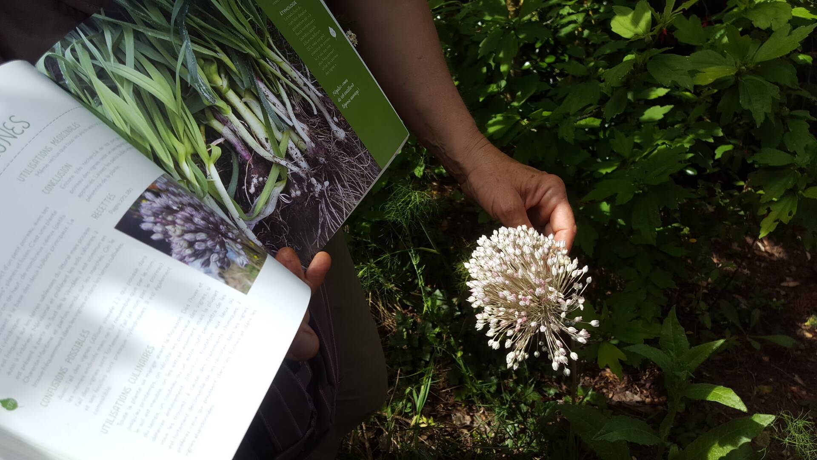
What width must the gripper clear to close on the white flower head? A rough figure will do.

I'd say 4 in.

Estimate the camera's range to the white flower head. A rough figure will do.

Roughly 17 in from the viewpoint.

